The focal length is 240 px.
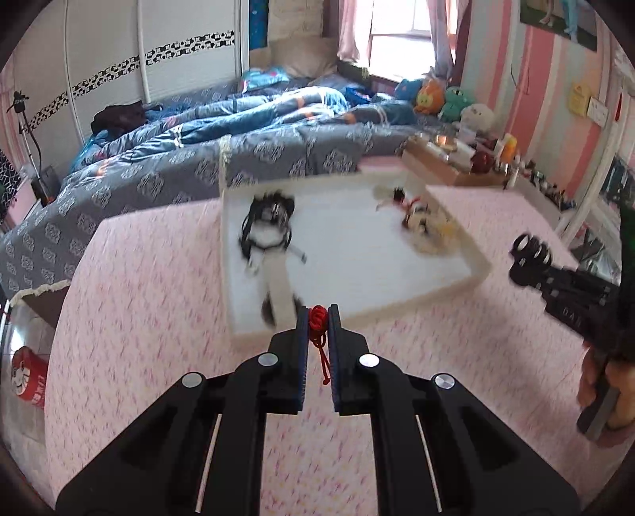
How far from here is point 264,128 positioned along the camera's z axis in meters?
1.054

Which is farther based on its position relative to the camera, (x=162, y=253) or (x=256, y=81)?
(x=256, y=81)

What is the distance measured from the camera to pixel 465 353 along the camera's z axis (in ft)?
0.720

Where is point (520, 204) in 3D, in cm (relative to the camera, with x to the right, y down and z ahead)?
(51.5, -12.4, 45.3)

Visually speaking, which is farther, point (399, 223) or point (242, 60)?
point (242, 60)

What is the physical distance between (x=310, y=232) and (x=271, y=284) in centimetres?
12.3

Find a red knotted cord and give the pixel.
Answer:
[318,322]

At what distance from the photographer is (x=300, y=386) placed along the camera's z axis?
6.9 cm

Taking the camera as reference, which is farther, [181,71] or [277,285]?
[181,71]

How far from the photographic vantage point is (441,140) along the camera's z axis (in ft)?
2.001

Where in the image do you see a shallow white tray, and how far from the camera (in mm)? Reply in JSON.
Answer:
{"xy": [432, 296], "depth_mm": 247}

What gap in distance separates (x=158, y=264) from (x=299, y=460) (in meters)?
0.286

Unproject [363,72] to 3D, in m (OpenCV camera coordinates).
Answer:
(0.366, -1.425, 1.529)

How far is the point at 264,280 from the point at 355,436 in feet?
0.629

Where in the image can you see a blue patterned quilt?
(237, 134)

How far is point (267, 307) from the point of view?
0.253 meters

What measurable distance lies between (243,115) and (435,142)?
90.7cm

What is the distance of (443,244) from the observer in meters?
0.314

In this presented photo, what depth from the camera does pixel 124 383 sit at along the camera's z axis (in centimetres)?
17.0

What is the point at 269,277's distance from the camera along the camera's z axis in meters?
0.232
